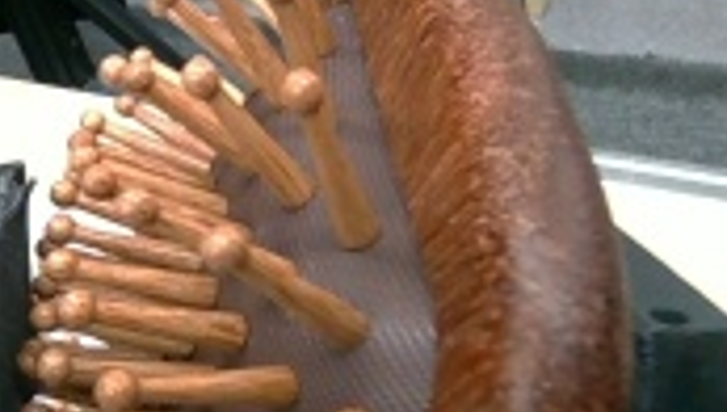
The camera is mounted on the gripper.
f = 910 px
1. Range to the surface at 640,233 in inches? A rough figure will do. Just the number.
15
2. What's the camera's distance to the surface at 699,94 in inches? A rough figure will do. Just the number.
53
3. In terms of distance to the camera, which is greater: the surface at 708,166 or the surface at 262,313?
surface at 708,166
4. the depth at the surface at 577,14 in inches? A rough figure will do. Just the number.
59
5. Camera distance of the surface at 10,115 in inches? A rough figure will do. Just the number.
20
